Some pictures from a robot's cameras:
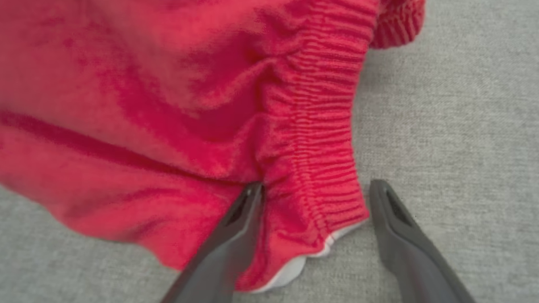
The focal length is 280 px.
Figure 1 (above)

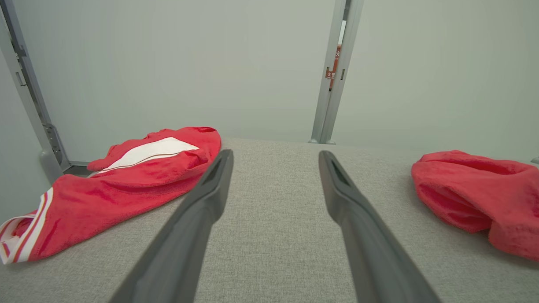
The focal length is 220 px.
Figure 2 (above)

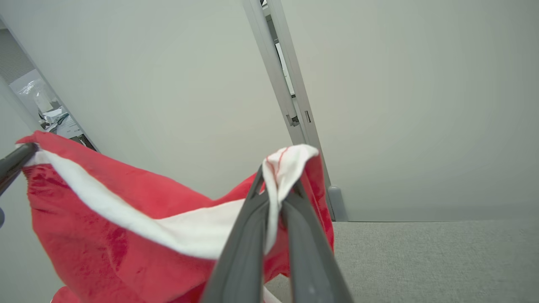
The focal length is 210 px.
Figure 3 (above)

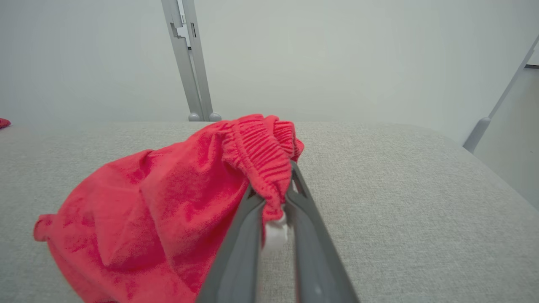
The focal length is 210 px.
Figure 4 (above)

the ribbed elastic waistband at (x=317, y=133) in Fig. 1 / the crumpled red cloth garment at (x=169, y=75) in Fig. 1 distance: 2 inches
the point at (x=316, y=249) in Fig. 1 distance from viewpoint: 3 inches
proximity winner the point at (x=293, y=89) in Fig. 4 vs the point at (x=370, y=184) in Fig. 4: the point at (x=370, y=184) in Fig. 4
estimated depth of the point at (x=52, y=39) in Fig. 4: 22 inches
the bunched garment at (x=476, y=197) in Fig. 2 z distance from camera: 9 inches
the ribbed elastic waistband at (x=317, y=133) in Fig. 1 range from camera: 3 inches
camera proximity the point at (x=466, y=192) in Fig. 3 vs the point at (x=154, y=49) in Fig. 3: the point at (x=466, y=192) in Fig. 3
